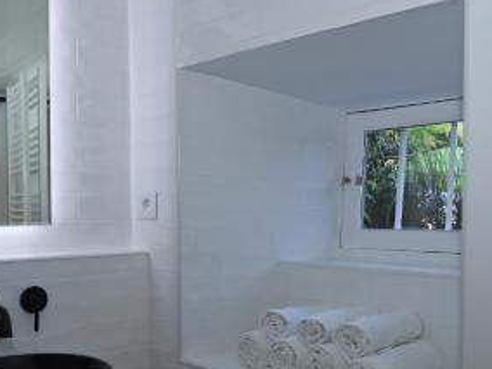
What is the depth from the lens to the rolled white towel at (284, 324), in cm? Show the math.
Edges: (260, 319), (316, 311)
Real size parallel to the image plane ≈ 19.3 cm
Size in the image = √((316 - 260)² + (319 - 311)²) = 57 px
Focal length ≈ 560 px
Depth = focal length × real size / size in the image = 560 × 19.3 / 57 = 189.6 cm
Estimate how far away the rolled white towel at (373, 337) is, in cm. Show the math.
Edges: (336, 344), (420, 318)
Real size parallel to the image plane ≈ 26.8 cm
Size in the image = √((420 - 336)² + (344 - 318)²) = 88 px
Depth = focal length × real size / size in the image = 560 × 26.8 / 88 = 170.5 cm
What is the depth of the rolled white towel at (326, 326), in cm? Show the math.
Edges: (297, 335), (356, 314)
Real size parallel to the image plane ≈ 19.9 cm
Size in the image = √((356 - 297)² + (335 - 314)²) = 63 px
Depth = focal length × real size / size in the image = 560 × 19.9 / 63 = 176.9 cm
